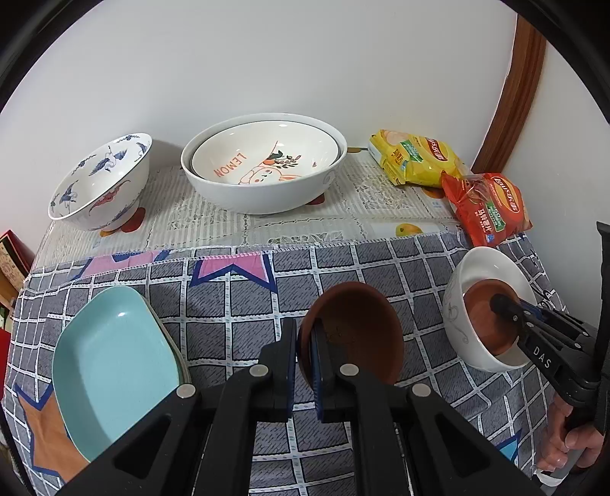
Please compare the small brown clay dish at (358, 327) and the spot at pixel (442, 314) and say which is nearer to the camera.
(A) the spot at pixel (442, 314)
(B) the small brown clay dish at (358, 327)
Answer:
B
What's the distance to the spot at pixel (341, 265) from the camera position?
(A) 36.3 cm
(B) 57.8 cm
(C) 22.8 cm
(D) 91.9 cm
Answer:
C
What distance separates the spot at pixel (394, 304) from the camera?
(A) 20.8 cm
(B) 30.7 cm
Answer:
A
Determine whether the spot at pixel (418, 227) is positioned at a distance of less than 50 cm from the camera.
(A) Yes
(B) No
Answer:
A
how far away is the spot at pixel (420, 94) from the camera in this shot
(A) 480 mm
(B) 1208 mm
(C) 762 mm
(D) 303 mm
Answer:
D
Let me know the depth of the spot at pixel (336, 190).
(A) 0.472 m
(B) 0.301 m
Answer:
B
